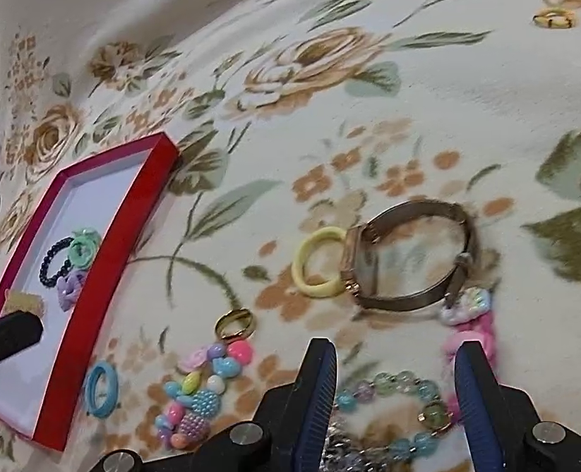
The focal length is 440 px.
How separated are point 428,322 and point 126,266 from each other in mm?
256

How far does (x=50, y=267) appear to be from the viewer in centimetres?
42.0

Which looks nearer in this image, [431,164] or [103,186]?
[431,164]

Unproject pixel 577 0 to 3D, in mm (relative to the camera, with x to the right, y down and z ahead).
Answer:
(198, -178, 231)

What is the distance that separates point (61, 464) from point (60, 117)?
597 millimetres

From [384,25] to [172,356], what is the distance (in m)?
0.301

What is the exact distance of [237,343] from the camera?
0.217m

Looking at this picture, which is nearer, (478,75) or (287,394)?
(287,394)

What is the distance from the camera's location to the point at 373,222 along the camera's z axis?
213 millimetres

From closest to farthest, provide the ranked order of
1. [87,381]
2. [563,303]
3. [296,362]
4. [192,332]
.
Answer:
[563,303], [296,362], [192,332], [87,381]

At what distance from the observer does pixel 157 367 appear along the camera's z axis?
24.0 centimetres

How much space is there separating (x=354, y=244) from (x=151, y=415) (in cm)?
14.6

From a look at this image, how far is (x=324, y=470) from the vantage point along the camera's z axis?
0.483 feet

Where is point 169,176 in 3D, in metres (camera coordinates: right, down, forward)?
(-0.115, -0.054, 0.392)

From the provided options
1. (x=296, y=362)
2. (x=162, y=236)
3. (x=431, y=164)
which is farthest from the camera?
(x=162, y=236)

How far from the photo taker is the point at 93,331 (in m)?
0.301

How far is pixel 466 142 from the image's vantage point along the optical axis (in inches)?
8.34

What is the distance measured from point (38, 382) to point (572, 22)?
503 mm

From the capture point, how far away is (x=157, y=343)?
0.833 ft

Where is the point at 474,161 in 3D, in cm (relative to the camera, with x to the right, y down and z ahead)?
(9.2, -3.8, 20.2)

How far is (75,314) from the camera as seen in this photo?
29.2 cm

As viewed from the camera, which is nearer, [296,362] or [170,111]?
[296,362]

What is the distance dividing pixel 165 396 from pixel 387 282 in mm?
136
